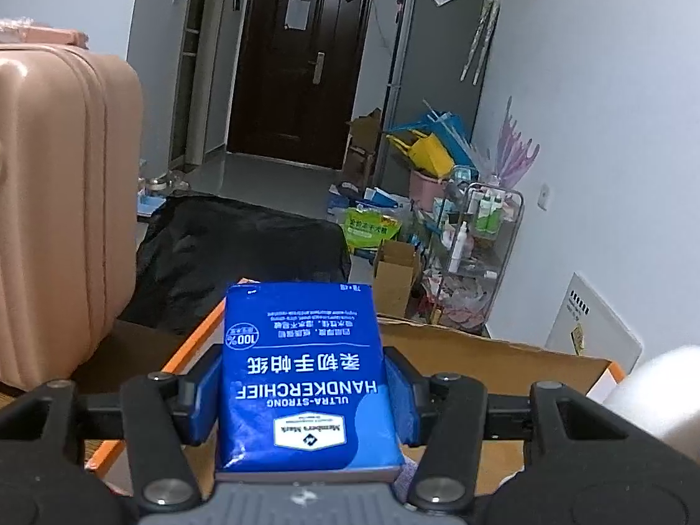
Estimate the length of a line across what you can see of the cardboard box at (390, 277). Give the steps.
True size ≈ 17.8 cm
Opposite edges: (374, 275), (414, 282)
Size in the image = √((414 - 374)² + (282 - 275)²) = 41 px
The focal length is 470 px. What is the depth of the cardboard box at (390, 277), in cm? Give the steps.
Distance = focal length × true size / size in the image = 470 × 17.8 / 41 = 204.0 cm
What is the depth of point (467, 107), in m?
2.646
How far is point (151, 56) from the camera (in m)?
2.596
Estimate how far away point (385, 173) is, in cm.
282.1
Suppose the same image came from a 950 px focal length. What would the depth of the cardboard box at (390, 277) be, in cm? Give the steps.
Distance = focal length × true size / size in the image = 950 × 17.8 / 41 = 412.4 cm
